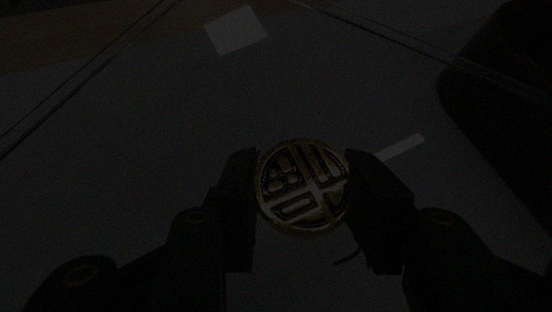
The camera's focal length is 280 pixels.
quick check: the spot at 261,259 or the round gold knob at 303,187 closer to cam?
Between the round gold knob at 303,187 and the spot at 261,259, the nearer to the camera turns out to be the round gold knob at 303,187.
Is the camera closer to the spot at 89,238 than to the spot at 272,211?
no
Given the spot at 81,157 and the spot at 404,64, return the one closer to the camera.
In the depth comparison of the spot at 81,157 and the spot at 404,64, the closer one is the spot at 81,157.
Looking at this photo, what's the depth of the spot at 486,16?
The camera is separated from the spot at 486,16 by 11.7 in.
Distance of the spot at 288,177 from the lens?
The camera is separated from the spot at 288,177 by 3.6 in.
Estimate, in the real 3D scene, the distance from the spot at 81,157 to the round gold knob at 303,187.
The round gold knob at 303,187 lies at a distance from the spot at 81,157 of about 6.1 in.
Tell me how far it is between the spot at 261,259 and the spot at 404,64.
The distance of the spot at 261,259 from the spot at 404,64 is about 8.0 in.
